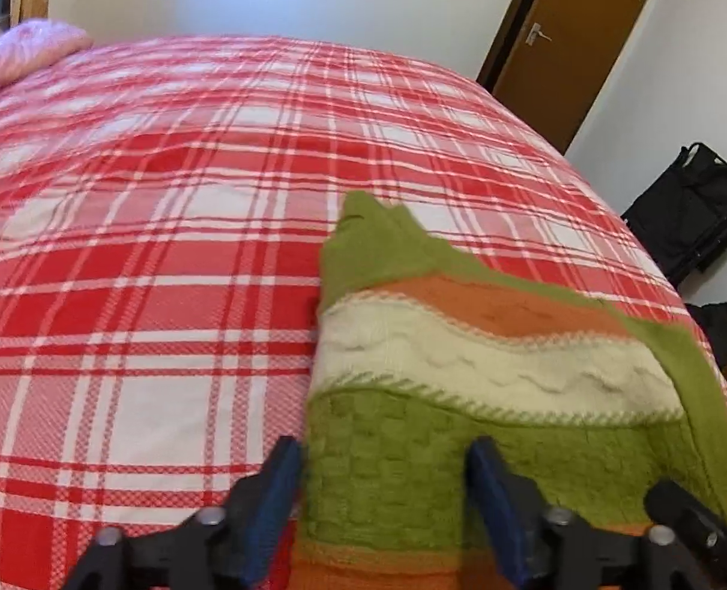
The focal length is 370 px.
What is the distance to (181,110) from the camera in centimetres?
34.3

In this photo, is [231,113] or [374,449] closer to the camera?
[374,449]

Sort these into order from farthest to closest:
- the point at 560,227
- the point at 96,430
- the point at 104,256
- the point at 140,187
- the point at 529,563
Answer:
the point at 560,227 > the point at 140,187 > the point at 104,256 > the point at 96,430 > the point at 529,563

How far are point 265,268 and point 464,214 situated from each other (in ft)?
0.59

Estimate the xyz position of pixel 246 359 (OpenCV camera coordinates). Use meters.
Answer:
(-0.054, 0.029, 0.162)

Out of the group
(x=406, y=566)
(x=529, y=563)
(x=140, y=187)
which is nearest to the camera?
(x=529, y=563)

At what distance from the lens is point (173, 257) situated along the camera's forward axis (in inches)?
7.69

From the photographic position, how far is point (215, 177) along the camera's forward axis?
0.26m

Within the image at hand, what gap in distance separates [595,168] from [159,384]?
2.72m

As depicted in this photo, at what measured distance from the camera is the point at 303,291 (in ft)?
0.66

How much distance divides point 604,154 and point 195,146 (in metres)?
2.59

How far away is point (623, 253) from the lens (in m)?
0.36

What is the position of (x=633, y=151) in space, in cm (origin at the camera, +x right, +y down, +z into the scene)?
(165.7, -99.2, 173.3)

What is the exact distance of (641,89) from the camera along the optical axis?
1.58 m

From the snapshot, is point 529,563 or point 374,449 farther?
point 374,449

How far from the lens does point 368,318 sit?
0.12 m

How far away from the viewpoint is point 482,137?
19.37 inches

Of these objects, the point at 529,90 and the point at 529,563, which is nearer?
the point at 529,563

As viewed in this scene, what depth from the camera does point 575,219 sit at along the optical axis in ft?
1.23

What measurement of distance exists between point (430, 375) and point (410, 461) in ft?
0.09

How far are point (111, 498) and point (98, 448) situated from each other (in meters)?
0.02

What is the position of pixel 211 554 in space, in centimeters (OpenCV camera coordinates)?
(-3.3, 5.2, 5.7)

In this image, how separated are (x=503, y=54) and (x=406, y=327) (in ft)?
7.55
